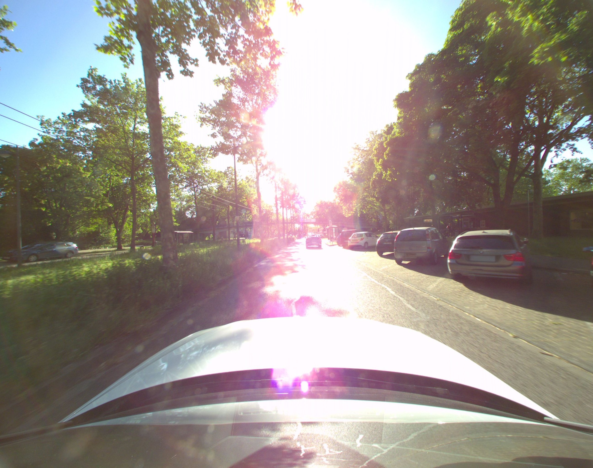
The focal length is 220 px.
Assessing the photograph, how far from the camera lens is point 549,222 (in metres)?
22.1

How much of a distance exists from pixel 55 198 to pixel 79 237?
552 inches

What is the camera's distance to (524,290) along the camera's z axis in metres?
5.22

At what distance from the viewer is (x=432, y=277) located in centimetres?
711

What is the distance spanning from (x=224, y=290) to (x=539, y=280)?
8.63 meters

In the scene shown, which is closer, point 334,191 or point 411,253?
point 411,253

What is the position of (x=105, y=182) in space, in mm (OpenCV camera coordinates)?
(-24024, -6139, 27364)

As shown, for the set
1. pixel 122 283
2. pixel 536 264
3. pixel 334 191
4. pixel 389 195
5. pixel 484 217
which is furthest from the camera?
pixel 334 191

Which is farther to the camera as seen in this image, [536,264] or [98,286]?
[536,264]

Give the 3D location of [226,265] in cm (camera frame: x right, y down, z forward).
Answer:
(-278, 121, 830)

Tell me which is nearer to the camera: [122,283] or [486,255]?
[122,283]

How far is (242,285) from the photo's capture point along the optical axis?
6687 millimetres

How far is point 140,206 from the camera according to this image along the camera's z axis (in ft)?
115

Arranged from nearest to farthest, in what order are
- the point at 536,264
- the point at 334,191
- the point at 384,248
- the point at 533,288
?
1. the point at 533,288
2. the point at 536,264
3. the point at 384,248
4. the point at 334,191

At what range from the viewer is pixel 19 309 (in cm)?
253

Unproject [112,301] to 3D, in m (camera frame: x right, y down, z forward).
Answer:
(-3.51, 1.28, 4.15)

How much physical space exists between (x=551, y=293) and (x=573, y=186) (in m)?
93.0

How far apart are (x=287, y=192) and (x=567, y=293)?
1944 inches

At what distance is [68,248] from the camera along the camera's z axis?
20322mm

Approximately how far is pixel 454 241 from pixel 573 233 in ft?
81.6

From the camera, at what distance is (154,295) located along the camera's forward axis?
4.40 metres

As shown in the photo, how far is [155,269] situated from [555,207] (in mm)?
32763

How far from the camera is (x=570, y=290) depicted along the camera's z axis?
4957mm
